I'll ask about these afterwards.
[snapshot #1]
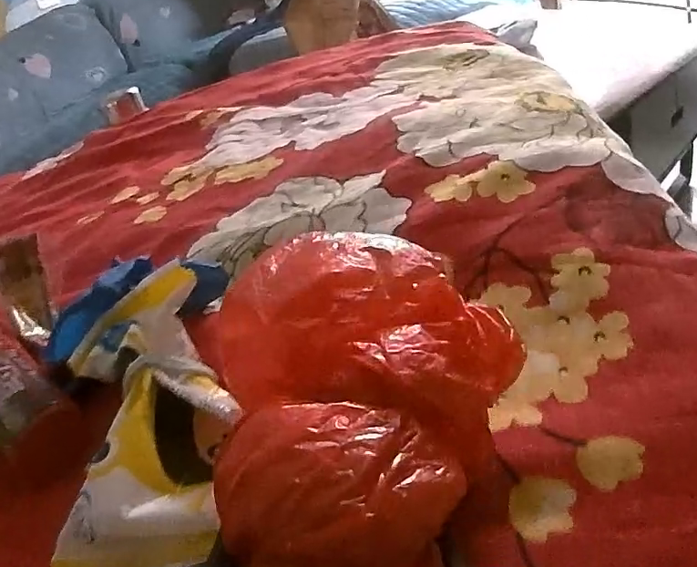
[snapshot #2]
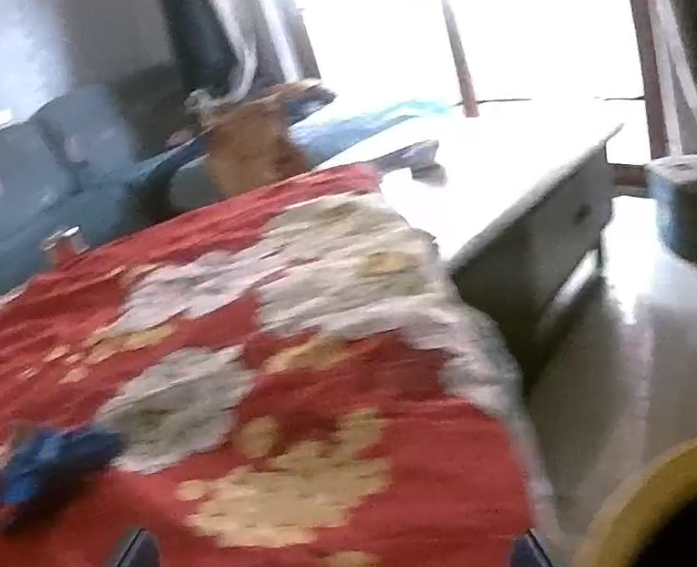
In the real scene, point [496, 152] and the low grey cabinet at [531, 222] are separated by 32.4 cm, point to point.
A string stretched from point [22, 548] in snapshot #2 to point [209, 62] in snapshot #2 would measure 259.1 cm.
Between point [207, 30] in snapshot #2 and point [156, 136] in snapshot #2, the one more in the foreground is point [207, 30] in snapshot #2.
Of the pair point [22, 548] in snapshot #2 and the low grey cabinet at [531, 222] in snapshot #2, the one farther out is the low grey cabinet at [531, 222] in snapshot #2.
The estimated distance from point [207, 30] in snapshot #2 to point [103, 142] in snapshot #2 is 77.8 cm.
